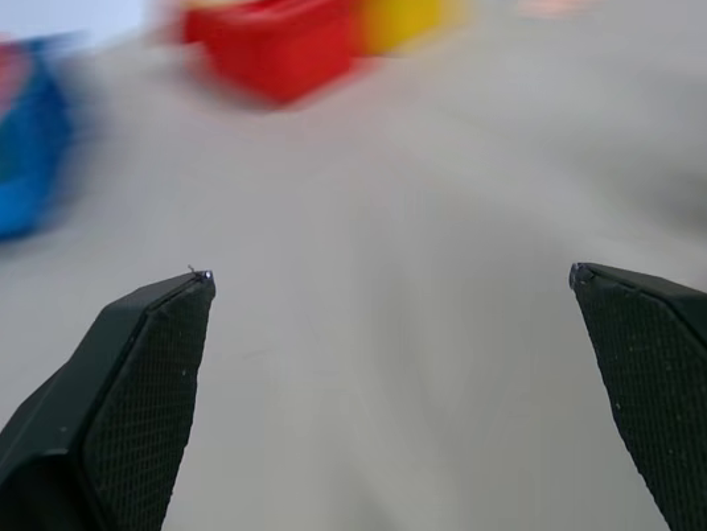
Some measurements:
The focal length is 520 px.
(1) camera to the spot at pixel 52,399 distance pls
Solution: About 2.4 in.
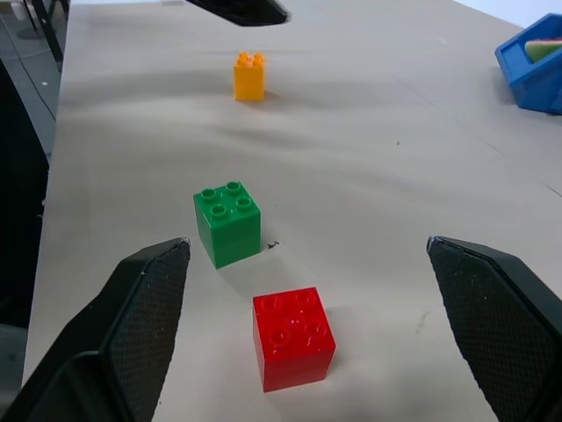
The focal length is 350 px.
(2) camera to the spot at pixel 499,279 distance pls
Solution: About 2.8 in.
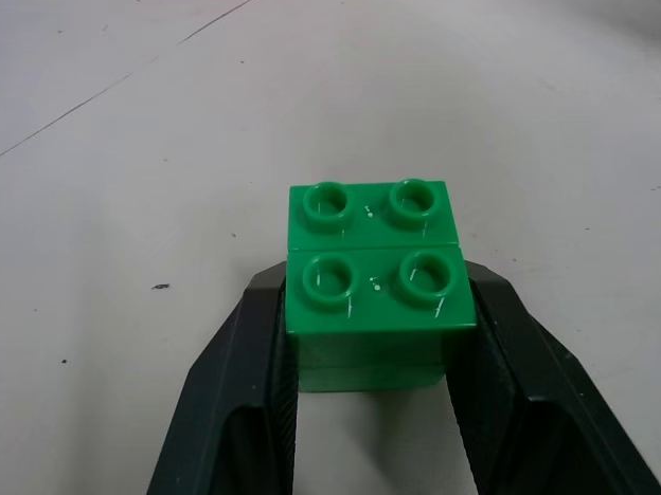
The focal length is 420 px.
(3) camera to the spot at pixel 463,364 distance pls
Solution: About 3.2 in.
